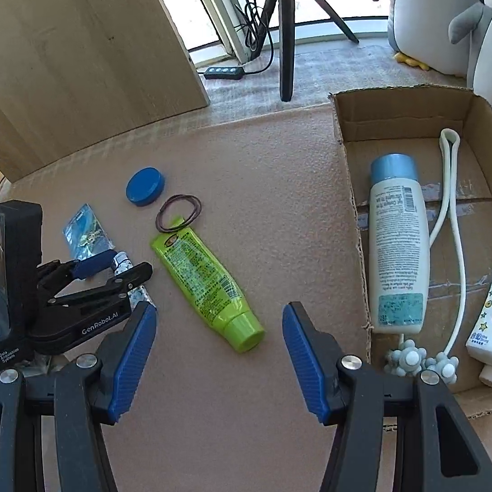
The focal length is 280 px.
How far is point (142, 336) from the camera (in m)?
0.097
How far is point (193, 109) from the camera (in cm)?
37.2
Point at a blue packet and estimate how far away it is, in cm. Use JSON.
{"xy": [84, 234], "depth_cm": 33.2}
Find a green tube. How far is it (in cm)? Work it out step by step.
Position in the image: (205, 281)
Edges: (190, 302), (229, 274)
Span in the image = sqrt((229 - 190)^2 + (302 - 274)^2) = 48 px
Physical span: about 4.1 cm
Distance from the camera = focal length * physical span / span in the image = 280 * 4.1 / 48 = 23.9 cm
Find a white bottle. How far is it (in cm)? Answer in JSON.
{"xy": [398, 218], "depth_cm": 16.6}
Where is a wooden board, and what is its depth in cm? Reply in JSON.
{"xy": [59, 53], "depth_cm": 29.7}
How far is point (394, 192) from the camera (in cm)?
17.6
